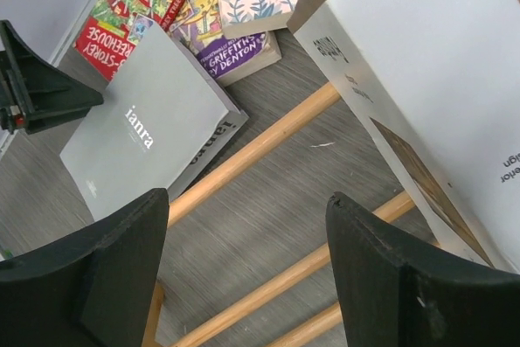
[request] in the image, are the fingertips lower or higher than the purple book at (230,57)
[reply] lower
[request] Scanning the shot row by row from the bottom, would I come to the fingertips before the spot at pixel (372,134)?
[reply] yes
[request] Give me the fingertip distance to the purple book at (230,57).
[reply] roughly 30.4 centimeters
